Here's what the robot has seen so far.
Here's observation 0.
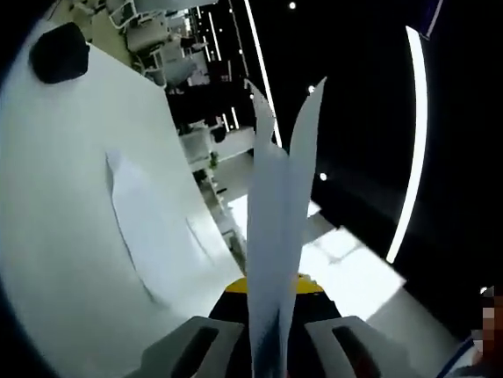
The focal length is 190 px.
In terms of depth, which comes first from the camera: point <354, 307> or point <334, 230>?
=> point <354, 307>
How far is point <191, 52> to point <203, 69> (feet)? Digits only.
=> 5
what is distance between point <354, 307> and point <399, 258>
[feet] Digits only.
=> 4
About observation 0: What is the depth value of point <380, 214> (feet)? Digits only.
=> 8
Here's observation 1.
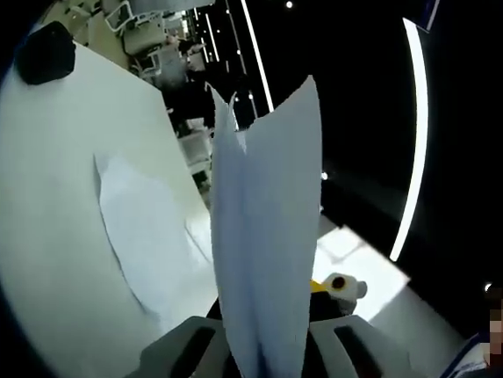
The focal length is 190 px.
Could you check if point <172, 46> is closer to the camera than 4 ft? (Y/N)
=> N
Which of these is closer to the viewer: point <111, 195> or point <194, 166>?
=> point <111, 195>
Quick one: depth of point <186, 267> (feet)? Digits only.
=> 1
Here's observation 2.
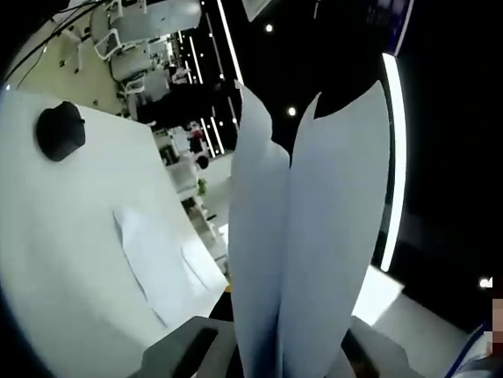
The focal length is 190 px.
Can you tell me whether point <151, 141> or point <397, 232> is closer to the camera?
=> point <151, 141>
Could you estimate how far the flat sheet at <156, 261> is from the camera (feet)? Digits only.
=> 1
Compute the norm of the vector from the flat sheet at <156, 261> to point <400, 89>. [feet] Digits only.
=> 6
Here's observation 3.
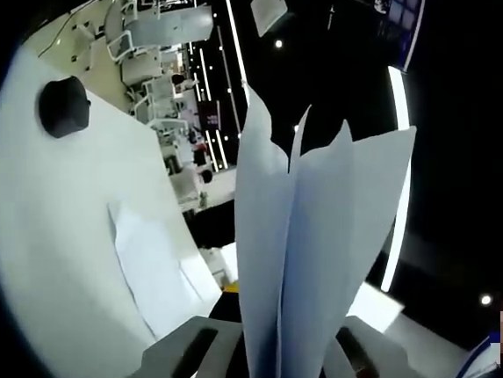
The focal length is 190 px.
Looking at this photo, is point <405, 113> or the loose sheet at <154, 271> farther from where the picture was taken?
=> point <405, 113>
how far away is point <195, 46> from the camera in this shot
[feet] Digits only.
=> 14
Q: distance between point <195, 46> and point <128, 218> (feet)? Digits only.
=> 20
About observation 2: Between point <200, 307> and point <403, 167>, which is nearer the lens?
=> point <200, 307>
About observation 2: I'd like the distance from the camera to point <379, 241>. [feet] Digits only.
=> 8
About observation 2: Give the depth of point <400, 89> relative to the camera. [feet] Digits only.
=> 3
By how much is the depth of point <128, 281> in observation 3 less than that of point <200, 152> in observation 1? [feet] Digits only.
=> 7
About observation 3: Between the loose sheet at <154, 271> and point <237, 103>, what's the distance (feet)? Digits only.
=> 17
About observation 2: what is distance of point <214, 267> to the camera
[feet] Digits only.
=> 4
